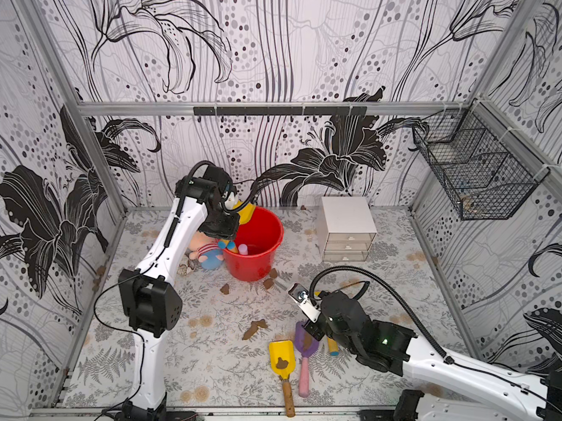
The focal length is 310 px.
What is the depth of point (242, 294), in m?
0.99
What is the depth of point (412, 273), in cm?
104.2
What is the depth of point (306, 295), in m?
0.64
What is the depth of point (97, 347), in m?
0.89
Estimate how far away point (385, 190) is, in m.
1.22
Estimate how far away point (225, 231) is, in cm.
77.8
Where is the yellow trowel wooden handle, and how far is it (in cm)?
(282, 353), 86.3 cm
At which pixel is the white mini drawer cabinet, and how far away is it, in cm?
(348, 230), 97.3 cm
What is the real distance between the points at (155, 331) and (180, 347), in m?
0.34
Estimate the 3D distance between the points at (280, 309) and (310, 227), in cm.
36.5
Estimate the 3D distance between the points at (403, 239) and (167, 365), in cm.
90.6
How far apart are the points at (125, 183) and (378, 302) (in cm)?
99.2
